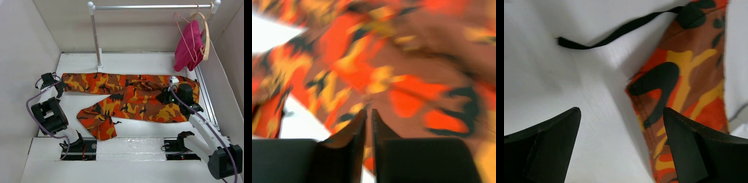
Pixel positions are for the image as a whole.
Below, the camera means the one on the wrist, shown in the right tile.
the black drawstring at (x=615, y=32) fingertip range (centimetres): 8
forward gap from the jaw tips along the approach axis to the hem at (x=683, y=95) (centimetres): 6
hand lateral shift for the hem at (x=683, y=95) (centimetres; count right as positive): 9
